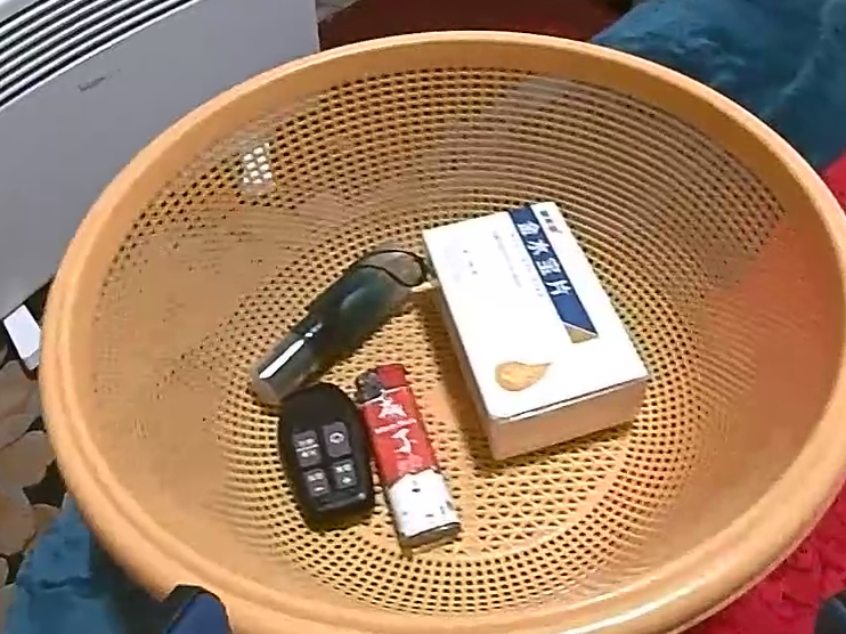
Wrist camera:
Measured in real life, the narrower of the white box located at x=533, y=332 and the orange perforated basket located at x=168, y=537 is the white box.
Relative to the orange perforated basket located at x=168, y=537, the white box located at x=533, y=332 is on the right in the image.
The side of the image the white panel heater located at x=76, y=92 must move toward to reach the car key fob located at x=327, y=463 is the right.
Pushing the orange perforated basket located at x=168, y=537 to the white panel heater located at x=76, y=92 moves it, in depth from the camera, farther
